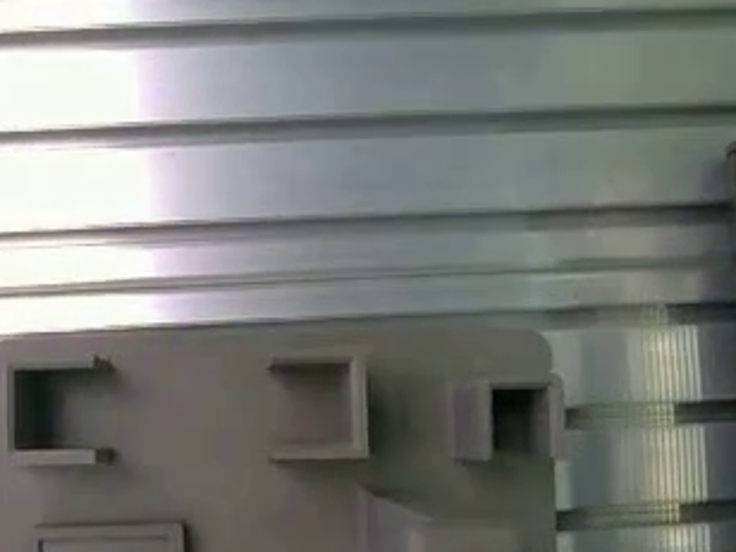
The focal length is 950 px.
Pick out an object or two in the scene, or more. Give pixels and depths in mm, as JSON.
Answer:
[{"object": "grey fixture", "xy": [261, 531], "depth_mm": 351}]

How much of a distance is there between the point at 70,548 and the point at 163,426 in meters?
0.057

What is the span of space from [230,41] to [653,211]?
0.597 ft

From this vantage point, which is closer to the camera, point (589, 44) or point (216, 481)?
point (216, 481)

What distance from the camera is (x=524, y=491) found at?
0.370 meters

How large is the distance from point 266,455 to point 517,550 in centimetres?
15.0

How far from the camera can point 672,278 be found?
15.61 inches

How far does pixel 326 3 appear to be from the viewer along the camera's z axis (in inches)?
15.52

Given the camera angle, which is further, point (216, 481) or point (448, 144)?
point (448, 144)

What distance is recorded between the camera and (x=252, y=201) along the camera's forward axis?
14.86 inches

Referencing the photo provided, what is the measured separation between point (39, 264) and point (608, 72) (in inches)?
9.41

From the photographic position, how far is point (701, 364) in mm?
393

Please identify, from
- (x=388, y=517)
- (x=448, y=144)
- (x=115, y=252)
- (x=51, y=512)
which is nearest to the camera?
(x=388, y=517)

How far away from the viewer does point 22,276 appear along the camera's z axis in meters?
0.362

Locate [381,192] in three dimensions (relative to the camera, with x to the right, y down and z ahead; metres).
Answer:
(0.004, -0.032, 0.385)

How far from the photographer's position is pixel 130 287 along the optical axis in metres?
0.367

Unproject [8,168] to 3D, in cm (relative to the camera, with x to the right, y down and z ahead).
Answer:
(-14.1, -4.3, 36.6)

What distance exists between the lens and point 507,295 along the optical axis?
15.22 inches
